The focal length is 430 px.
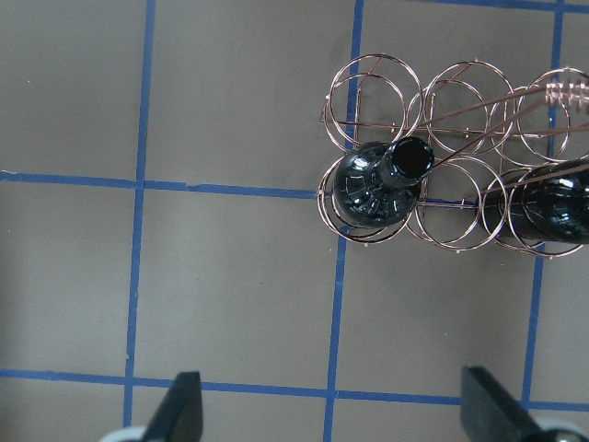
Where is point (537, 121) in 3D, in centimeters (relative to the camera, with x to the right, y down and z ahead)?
(28.5, -11.6, 50.7)

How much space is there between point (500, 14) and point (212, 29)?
339 mm

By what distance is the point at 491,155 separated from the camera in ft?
1.67

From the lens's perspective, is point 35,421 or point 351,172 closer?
point 351,172

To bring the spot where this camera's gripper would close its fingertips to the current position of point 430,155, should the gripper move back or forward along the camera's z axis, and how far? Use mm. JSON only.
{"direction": "forward", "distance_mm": 93}

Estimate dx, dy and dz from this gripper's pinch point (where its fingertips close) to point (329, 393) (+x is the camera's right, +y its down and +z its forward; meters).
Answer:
(0.026, 0.154, 0.358)

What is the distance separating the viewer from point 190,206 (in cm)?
50.6

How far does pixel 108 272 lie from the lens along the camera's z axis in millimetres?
509

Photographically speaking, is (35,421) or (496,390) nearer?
(496,390)

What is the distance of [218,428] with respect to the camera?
1.703ft

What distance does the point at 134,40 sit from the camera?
1.628ft

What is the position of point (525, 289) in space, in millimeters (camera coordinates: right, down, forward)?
(272, 86, 513)

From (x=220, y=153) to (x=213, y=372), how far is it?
265 mm

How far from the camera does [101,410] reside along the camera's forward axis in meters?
0.52

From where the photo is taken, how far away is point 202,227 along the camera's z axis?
1.664 feet

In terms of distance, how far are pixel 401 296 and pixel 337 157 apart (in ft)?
0.61

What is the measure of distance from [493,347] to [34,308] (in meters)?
0.56

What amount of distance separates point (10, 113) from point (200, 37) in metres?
0.24

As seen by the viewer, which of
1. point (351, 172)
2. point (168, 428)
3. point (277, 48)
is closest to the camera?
point (168, 428)

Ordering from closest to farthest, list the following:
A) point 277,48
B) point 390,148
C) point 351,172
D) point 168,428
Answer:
point 168,428
point 390,148
point 351,172
point 277,48

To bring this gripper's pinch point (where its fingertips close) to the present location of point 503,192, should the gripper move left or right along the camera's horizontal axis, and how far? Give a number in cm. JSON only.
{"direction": "right", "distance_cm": 18.2}

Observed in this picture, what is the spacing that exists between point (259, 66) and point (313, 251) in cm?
22.7

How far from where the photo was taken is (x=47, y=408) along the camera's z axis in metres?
0.52

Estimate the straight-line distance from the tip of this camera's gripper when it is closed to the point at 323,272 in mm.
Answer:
352

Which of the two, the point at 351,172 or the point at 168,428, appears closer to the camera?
the point at 168,428

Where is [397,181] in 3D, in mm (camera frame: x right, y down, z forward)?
(60, -23, 264)

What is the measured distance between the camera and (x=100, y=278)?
0.51m
